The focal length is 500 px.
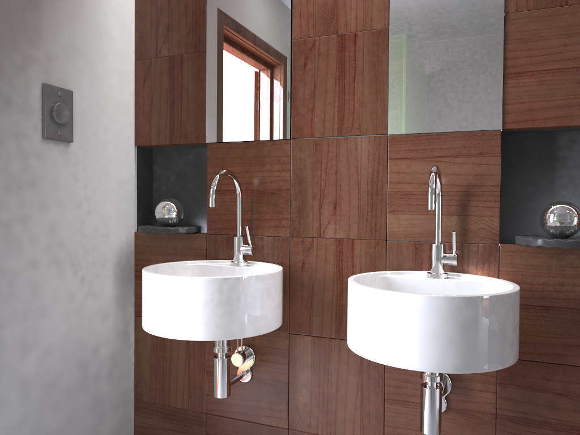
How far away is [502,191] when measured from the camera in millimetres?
1503

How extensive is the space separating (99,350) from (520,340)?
134 cm

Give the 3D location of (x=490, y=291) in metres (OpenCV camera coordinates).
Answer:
(0.53, 0.20, 1.33)

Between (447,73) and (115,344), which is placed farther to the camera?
(115,344)

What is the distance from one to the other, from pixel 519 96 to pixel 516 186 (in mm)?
268

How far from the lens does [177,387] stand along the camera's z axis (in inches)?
71.6

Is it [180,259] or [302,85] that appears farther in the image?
[180,259]

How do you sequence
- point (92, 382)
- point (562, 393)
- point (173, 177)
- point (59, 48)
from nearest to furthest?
point (562, 393) < point (59, 48) < point (92, 382) < point (173, 177)

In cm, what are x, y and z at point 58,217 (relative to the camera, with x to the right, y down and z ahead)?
(-72, 0, 155)

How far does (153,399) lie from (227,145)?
0.97m

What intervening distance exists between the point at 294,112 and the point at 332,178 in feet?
0.81

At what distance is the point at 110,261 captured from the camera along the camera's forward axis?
177 centimetres

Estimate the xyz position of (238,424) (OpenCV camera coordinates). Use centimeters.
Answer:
(-18, 71, 173)

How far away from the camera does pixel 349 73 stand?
1553 millimetres

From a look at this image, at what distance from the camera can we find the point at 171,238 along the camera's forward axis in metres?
1.82

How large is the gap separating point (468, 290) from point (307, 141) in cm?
66

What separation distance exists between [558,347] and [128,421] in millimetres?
1477

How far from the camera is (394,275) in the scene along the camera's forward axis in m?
1.45

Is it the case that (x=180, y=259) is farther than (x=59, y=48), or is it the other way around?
(x=180, y=259)

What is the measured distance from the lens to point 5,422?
140 cm

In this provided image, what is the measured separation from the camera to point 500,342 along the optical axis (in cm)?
110

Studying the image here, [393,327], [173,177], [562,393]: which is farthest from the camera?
[173,177]

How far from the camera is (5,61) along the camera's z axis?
4.51ft
